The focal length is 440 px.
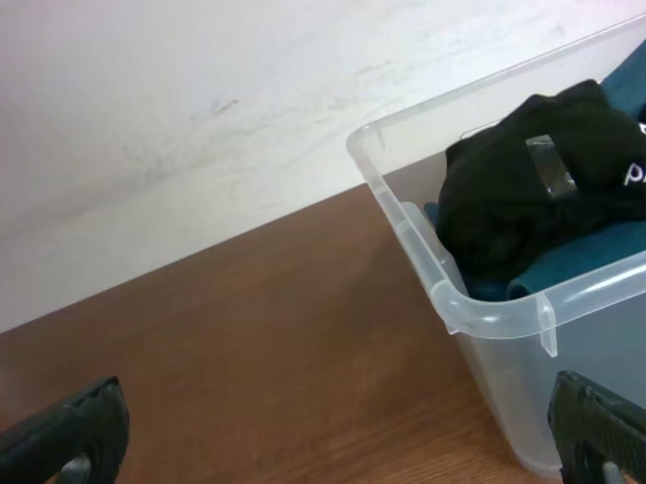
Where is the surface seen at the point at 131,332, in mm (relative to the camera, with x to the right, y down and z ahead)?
(-222, 105, 515)

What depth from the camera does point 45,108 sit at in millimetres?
538

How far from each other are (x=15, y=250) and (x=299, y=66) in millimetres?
457

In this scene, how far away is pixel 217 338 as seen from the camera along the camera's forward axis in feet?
1.449

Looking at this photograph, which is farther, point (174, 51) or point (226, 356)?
point (174, 51)

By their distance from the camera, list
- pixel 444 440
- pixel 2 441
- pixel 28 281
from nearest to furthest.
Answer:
1. pixel 2 441
2. pixel 444 440
3. pixel 28 281

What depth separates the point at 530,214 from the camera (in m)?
0.217

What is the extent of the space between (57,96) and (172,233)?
8.47 inches

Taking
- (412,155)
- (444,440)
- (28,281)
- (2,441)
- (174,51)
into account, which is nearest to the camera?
(2,441)

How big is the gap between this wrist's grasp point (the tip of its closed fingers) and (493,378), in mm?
119

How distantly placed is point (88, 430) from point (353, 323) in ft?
1.016

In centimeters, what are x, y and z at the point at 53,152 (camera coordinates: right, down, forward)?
(-33.9, -11.3, 56.1)

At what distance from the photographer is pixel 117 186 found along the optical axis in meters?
0.588

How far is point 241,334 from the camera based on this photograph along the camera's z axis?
0.431 m

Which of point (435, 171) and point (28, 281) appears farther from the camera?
point (28, 281)

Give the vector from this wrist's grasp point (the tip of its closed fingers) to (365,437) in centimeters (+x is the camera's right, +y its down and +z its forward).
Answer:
(2.5, 9.3, 18.7)

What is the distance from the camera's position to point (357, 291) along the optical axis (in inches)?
16.53

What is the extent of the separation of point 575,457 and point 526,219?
0.514ft

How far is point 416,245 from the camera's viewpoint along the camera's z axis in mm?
198

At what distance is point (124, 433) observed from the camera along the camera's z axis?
96mm

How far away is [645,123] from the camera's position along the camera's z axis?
0.284 meters

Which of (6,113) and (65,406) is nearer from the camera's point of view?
(65,406)

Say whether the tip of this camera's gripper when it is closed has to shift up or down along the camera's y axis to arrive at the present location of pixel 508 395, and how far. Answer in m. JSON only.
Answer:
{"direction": "down", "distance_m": 0.035}

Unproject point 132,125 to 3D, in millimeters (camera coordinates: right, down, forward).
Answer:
(-238, -146, 558)

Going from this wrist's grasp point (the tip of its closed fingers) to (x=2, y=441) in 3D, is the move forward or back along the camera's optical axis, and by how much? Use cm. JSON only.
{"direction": "back", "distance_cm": 2.7}

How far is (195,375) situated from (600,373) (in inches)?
13.00
